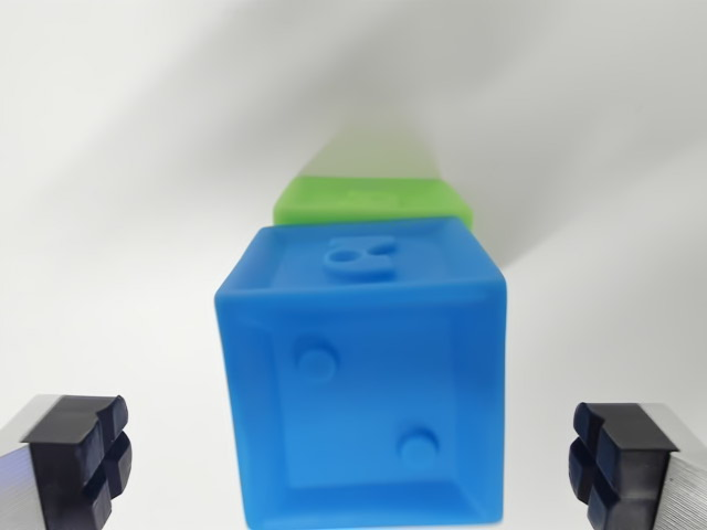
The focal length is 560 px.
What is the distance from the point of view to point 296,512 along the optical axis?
0.12 m

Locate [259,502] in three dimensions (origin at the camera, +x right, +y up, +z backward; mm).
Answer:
(-21, -48, -115)

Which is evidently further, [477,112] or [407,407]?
[477,112]

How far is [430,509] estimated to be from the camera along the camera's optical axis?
0.12 metres

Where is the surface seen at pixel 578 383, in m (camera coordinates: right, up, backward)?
(0.086, -0.047, -0.225)

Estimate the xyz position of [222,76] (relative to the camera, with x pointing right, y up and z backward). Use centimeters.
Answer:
(-4.7, 6.4, -19.0)

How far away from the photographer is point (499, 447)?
0.369 feet

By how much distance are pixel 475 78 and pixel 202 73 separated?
0.301 feet

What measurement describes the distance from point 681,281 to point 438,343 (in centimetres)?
14.8

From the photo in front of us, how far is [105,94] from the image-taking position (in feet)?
0.63

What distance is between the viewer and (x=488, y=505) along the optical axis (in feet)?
0.38

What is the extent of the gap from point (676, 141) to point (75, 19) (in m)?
0.21

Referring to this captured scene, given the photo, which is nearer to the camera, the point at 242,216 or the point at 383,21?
the point at 383,21

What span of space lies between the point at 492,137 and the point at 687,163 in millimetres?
69

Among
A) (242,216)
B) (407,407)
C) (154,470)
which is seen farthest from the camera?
(154,470)

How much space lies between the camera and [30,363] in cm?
22.5

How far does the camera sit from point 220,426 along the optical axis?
233 millimetres

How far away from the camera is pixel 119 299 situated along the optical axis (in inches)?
8.51

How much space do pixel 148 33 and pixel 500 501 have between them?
0.17m

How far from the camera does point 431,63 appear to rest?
0.19 meters

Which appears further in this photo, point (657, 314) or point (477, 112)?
point (657, 314)

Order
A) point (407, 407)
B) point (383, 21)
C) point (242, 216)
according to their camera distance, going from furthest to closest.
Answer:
point (242, 216), point (383, 21), point (407, 407)

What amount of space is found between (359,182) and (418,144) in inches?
0.97
